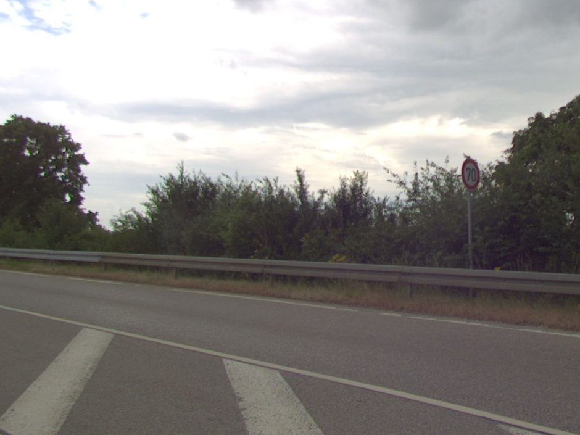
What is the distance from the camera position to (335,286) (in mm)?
13206

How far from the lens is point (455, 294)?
1204cm

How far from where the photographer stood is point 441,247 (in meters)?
12.6

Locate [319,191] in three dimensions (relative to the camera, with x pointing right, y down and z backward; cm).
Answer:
(89, -72, -1756)

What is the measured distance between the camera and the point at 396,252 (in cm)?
1357

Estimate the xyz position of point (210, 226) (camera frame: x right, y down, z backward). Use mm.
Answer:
(-2313, 260, -18668)

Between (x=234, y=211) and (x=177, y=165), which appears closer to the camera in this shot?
(x=234, y=211)

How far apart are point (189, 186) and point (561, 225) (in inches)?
509

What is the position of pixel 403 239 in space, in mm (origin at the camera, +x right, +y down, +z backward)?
(2519, 466, -13459)

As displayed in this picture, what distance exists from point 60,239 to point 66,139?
16.1 metres

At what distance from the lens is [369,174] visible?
1644 centimetres

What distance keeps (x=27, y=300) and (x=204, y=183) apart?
8336 millimetres

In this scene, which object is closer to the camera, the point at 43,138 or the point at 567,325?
the point at 567,325

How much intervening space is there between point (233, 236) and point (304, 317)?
285 inches

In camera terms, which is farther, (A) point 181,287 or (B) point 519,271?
(A) point 181,287

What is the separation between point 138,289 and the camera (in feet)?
52.0

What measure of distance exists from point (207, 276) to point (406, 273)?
6954mm

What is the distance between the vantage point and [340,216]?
1622 cm

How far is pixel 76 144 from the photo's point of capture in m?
43.1

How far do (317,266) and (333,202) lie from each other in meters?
6.19

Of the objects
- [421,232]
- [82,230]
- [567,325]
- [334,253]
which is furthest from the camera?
[82,230]

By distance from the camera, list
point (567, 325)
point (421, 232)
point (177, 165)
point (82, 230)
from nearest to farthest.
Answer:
point (567, 325), point (421, 232), point (177, 165), point (82, 230)

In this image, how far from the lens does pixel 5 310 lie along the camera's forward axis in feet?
38.9
